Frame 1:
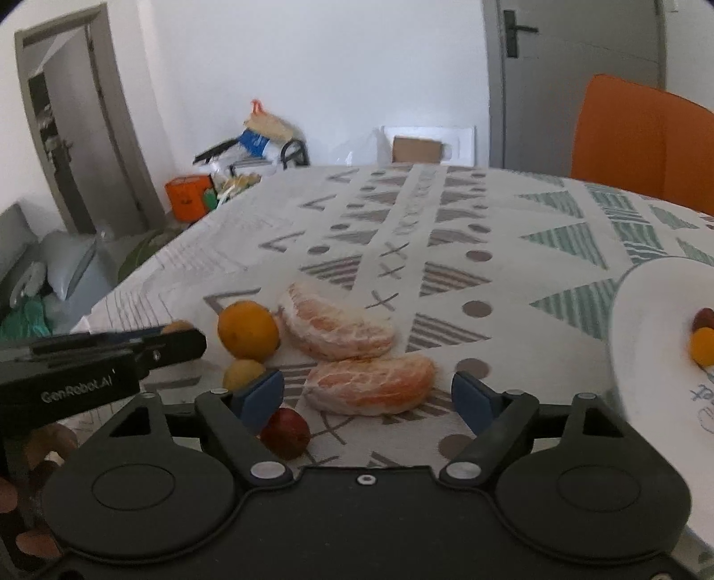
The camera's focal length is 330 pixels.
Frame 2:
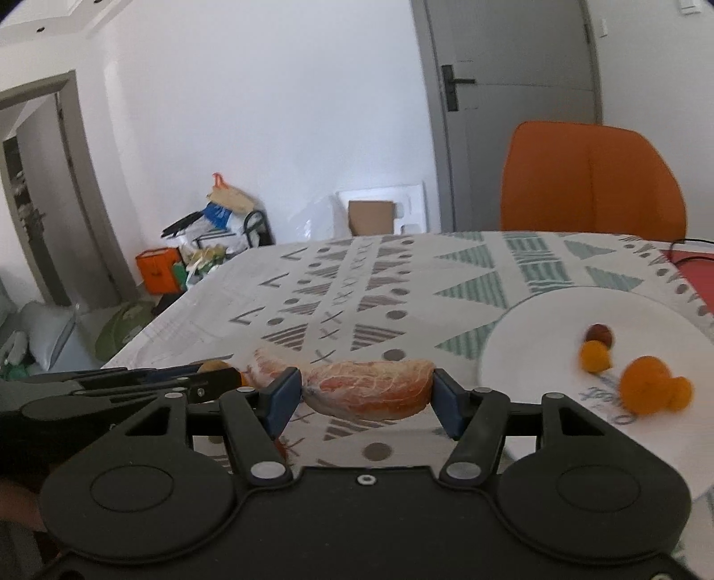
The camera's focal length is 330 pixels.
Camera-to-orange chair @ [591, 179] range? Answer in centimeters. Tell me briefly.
Around 58.1 centimeters.
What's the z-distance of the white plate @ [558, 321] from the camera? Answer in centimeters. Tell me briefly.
About 23.4 centimeters from the camera.
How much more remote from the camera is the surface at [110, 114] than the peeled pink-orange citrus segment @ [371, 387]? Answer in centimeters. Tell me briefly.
Close to 154.2 centimeters.
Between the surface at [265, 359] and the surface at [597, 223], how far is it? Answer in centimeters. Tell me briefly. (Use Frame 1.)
approx 30.5 centimeters
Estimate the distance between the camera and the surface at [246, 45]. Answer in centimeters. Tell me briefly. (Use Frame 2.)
Approximately 133.5 centimeters.
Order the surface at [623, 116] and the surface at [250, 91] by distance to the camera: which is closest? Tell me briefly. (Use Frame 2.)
The surface at [623, 116], it seems.
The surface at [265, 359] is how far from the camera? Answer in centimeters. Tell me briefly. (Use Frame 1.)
The depth is 18.7 centimeters.
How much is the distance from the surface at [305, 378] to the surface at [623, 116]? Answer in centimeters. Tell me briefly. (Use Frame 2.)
Around 159.0 centimeters.
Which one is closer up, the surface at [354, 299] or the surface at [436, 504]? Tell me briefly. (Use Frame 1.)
the surface at [436, 504]
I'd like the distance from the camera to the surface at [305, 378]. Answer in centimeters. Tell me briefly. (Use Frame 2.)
The camera is 12.9 centimeters from the surface at [305, 378].
